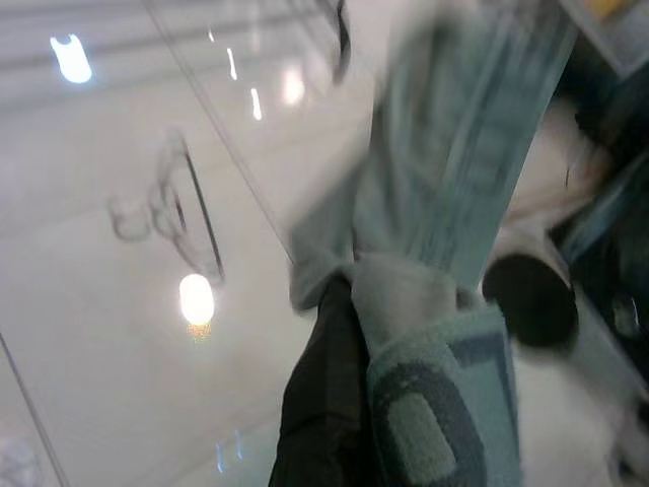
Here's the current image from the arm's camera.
[request] How far from the camera would you say the spot at (312,38) is (metres)? Number only.
[reply] 1.187
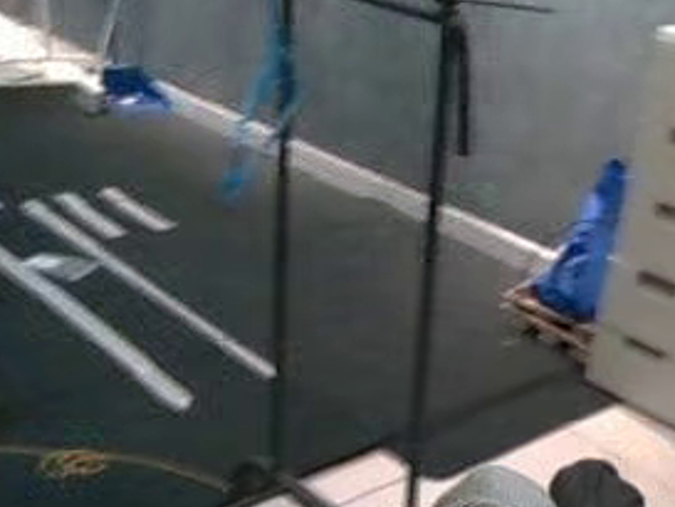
[request] How far from the camera would you say the spot at (40,268) is (metres)? Number only.
[reply] 2.128
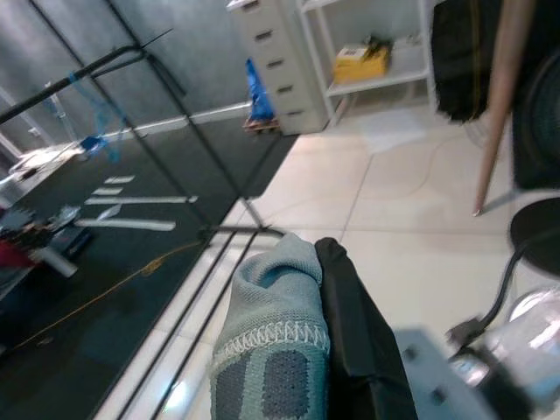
[request] How far from the camera would you say the spot at (228,235) is (metres)? Number only.
[reply] 1.489
